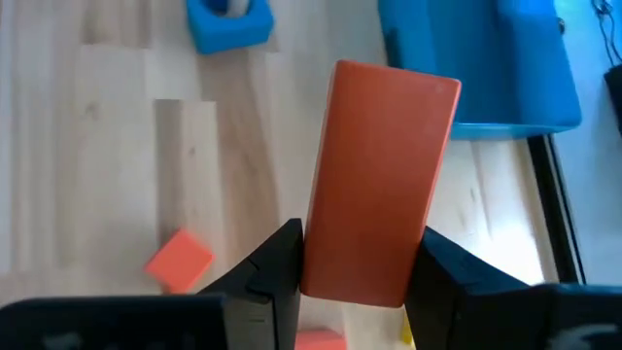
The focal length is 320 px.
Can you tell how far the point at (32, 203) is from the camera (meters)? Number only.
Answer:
0.19
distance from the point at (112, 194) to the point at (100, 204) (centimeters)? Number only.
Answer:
1
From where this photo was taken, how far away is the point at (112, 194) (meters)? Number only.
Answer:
0.21
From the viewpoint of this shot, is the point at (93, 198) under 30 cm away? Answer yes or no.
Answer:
Yes.
